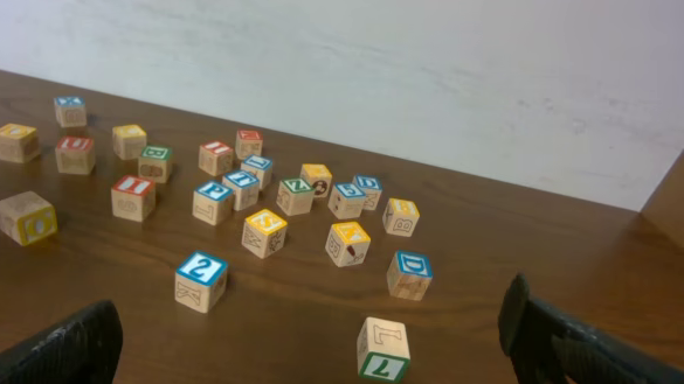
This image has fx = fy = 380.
Q1. How far across, left or right, is the yellow-faced cube at 264,231 from the jaws? [cm]
A1. left 4 cm

Q2. In which direction and by how much should the end effector translate sideways to align with the green-lettered cube at 384,357? [cm]
A2. right 5 cm

Q3. Still short of the yellow-faced cube at 264,231 after the jaws advance 10 cm straight ahead? True or false?
A3. true

Q4. on the wrist cam picture how far up or down is the green-lettered cube at 384,357 from where the fingers aim
[cm]
A4. down 14 cm

Q5. How far does the arm still need to advance before the fingertips are even with the green-lettered cube at 384,357? [cm]
A5. approximately 12 cm

